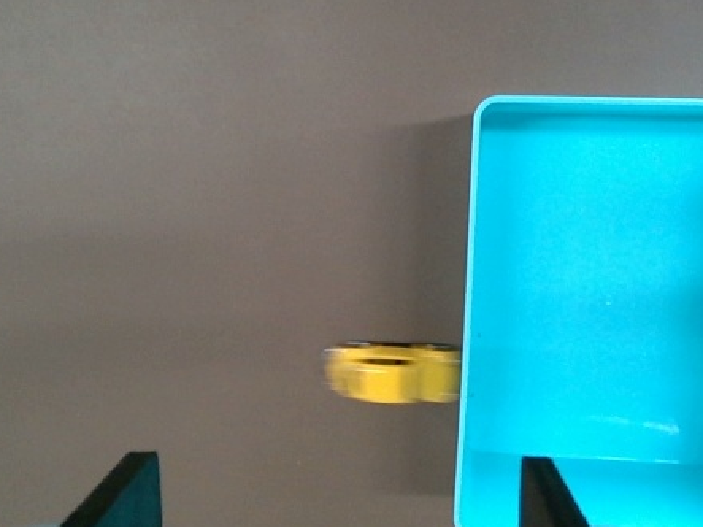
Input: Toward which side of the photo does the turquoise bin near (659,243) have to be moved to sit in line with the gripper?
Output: Left.
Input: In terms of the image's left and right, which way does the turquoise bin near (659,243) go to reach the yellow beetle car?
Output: Left.
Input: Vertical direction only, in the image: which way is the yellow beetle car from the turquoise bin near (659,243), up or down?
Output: Down.
